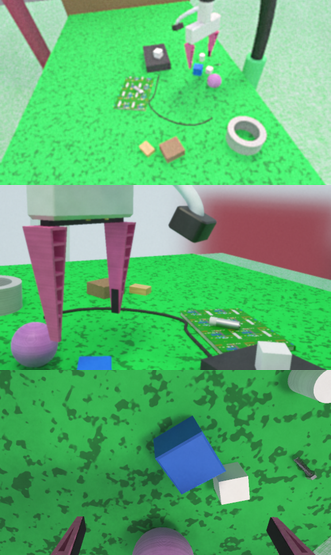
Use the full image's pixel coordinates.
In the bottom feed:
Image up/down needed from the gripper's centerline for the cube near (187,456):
up
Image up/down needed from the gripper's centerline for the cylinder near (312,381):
up
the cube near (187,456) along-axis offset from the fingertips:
4cm
